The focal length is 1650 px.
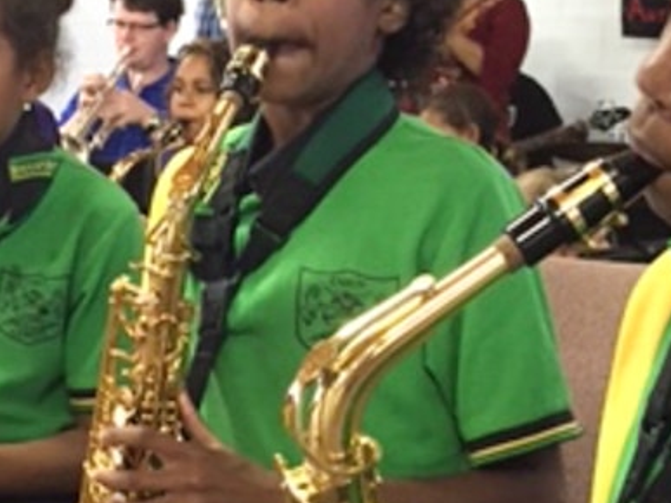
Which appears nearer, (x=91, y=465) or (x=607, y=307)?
(x=91, y=465)

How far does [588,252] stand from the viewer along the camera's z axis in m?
3.15

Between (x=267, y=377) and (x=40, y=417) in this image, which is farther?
(x=40, y=417)

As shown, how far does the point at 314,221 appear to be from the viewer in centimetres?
189

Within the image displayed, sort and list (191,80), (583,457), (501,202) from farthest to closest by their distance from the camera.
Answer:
(191,80)
(583,457)
(501,202)

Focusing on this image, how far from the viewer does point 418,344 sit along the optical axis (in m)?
1.52

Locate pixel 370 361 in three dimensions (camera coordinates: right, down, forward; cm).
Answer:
(3, 10, 147)

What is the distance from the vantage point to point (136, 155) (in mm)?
4627

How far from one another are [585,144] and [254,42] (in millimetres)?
3026

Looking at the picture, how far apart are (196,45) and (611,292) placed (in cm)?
274

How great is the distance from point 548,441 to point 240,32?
0.60m

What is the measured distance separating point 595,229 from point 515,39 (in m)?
4.06

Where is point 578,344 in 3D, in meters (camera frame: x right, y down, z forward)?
(0.35, 0.13, 2.34)

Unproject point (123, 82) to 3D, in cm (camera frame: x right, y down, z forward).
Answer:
(-71, -57, 556)

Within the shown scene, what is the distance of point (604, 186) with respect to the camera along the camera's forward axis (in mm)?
1235

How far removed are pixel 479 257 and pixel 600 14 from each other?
205 inches

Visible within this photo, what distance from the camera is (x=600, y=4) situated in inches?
252

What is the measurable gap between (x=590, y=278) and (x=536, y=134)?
3195 millimetres

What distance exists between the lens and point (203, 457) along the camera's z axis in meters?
1.77

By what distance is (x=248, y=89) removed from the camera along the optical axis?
190 cm

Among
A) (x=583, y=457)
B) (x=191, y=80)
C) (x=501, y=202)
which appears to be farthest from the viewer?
(x=191, y=80)

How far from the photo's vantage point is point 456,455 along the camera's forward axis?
6.05 feet

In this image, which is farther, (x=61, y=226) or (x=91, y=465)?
(x=61, y=226)
